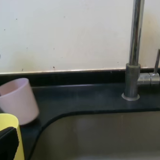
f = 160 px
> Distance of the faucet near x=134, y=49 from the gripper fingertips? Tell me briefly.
The gap between the jaw tips and the faucet near x=134, y=49 is about 0.299 m.
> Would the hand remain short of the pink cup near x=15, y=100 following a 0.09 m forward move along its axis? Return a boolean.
true
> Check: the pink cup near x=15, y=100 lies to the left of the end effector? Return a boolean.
true
